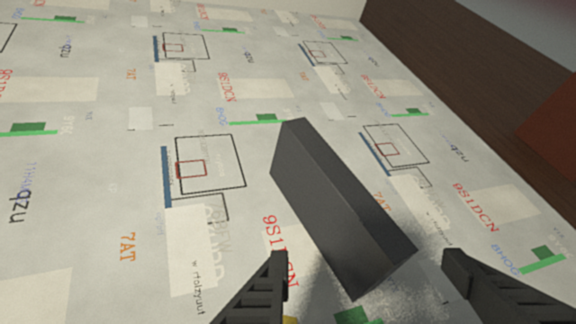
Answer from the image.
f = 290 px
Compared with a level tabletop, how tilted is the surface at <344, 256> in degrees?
90
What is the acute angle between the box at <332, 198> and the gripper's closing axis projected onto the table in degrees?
60
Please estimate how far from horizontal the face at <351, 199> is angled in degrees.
1
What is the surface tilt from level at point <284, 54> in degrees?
0
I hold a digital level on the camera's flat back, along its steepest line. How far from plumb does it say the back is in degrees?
45
